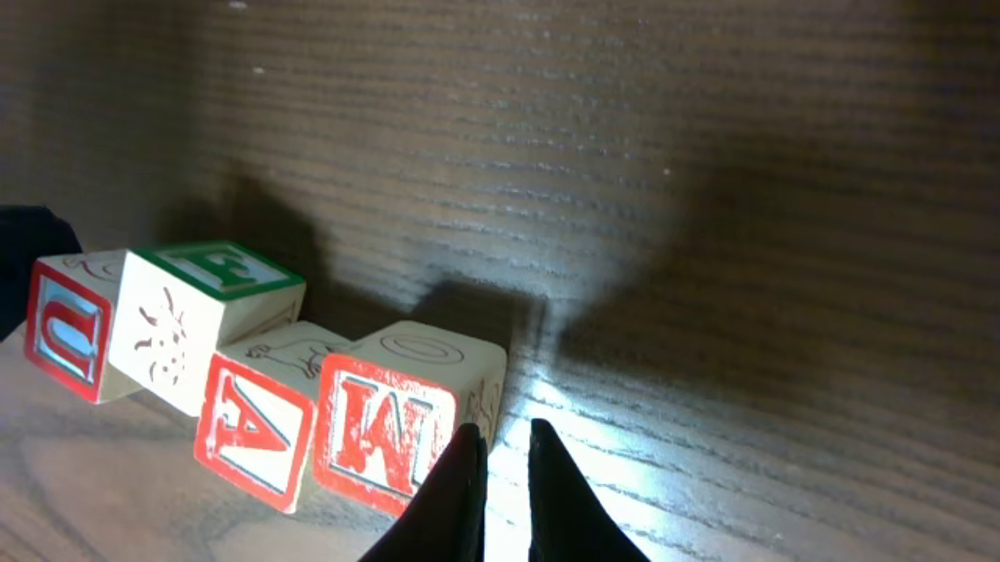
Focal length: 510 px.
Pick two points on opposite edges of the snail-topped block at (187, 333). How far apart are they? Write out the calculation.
Actual size: about 4.1 cm
Opposite edges: (158, 394), (232, 244)
Apparent size = sqrt((232 - 158)^2 + (394 - 244)^2) = 167 px
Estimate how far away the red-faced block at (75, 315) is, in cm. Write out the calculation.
Actual size: about 3.7 cm
Opposite edges: (68, 254), (85, 398)
Apparent size = sqrt((85 - 68)^2 + (398 - 254)^2) = 145 px
Depth = focal length * actual size / apparent size = 510 * 3.7 / 145 = 13.0 cm
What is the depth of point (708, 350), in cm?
10.5
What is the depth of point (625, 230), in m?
0.11
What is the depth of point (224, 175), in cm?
14.1
